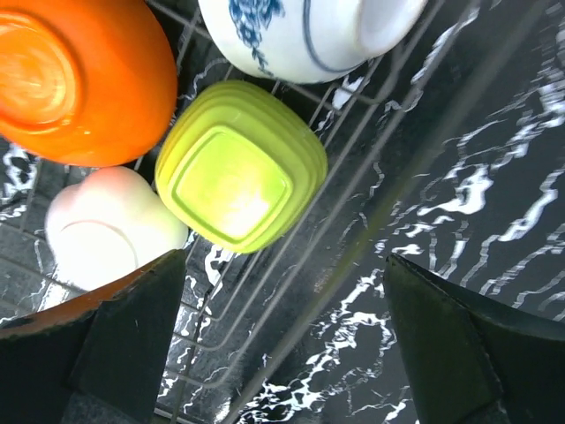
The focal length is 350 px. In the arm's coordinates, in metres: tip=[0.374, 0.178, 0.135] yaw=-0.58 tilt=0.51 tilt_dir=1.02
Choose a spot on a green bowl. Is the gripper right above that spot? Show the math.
Green bowl: pixel (242, 163)
Where the gripper would land: (284, 215)
Gap right in the picture ≈ -0.023 m
Gap up in the picture ≈ 0.032 m
Picture right, in the arm's axes = (cos(yaw), sin(yaw)) = (cos(-0.58), sin(-0.58)) = (0.836, -0.548)
Picture up, in the arm's axes = (-sin(yaw), cos(yaw)) = (0.548, 0.836)
Move = gap right · picture right + gap up · picture up = -0.023 · (0.836, -0.548) + 0.032 · (0.548, 0.836) = (-0.002, 0.039) m
New position = tip + move = (0.374, 0.178) + (-0.002, 0.039) = (0.372, 0.217) m
Length of the move = √((-0.002)² + 0.039²) = 0.039 m
Lined up (within 0.02 m)? 0.039 ≥ 0.02, so no
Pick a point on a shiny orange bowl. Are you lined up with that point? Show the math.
Shiny orange bowl: pixel (89, 72)
Where the gripper would land: (284, 215)
Gap right in the picture ≈ -0.094 m
Gap up in the picture ≈ 0.078 m
Picture right, in the arm's axes = (cos(yaw), sin(yaw)) = (cos(-0.58), sin(-0.58)) = (0.836, -0.548)
Picture up, in the arm's axes = (-sin(yaw), cos(yaw)) = (0.548, 0.836)
Move = gap right · picture right + gap up · picture up = -0.094 · (0.836, -0.548) + 0.078 · (0.548, 0.836) = (-0.036, 0.117) m
New position = tip + move = (0.374, 0.178) + (-0.036, 0.117) = (0.338, 0.295) m
Length of the move = √((-0.036)² + 0.117²) = 0.122 m
Lined up (within 0.02 m)? 0.122 ≥ 0.02, so no
